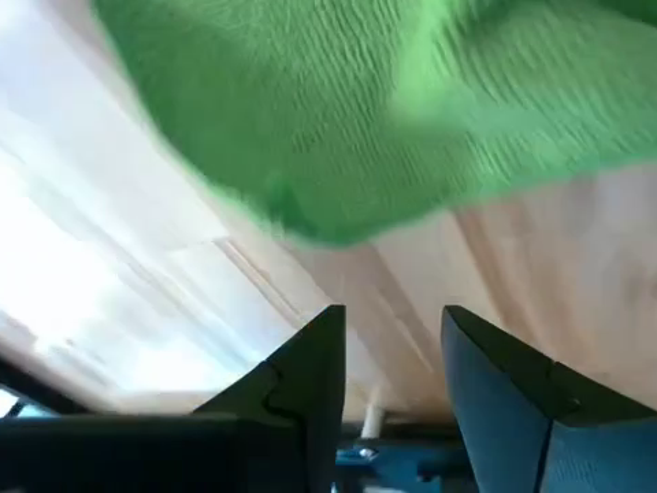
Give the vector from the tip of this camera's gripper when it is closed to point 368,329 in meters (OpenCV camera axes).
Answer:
(0.002, 0.020, 0.106)

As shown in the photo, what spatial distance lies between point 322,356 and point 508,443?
0.033 m

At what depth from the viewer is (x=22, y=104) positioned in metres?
0.163

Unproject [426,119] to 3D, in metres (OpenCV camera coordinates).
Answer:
(0.027, -0.034, 0.118)

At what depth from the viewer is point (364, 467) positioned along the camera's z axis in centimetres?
27.4

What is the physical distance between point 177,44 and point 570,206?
0.408ft

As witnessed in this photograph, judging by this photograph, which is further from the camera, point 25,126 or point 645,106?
point 25,126

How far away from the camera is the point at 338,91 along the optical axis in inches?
4.74

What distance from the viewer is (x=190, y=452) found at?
0.116 ft

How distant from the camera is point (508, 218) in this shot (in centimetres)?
14.2

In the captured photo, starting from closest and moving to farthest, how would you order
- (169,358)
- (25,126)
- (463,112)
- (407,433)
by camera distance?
(463,112)
(25,126)
(407,433)
(169,358)

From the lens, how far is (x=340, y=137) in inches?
5.14

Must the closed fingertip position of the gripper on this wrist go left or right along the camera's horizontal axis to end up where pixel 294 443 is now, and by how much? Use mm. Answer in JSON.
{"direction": "left", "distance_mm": 22}

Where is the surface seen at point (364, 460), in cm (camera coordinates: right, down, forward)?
(2.3, 13.2, 26.9)

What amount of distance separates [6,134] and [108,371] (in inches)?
8.78

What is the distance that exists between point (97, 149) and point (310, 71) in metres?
0.097

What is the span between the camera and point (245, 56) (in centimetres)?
12.2

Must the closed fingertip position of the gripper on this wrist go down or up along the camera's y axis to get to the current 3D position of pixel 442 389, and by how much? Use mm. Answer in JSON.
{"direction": "down", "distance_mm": 58}

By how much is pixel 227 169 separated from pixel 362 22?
0.069 metres

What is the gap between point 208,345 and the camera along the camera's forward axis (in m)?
0.271

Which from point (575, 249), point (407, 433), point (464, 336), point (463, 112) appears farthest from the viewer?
point (407, 433)

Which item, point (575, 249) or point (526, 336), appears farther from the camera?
point (526, 336)

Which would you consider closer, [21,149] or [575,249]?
[575,249]

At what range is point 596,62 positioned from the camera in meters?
0.098

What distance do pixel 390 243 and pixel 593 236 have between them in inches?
2.70

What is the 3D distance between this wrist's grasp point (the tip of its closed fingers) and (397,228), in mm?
57

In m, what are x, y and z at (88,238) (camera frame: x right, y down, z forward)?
(-0.113, -0.004, 0.217)
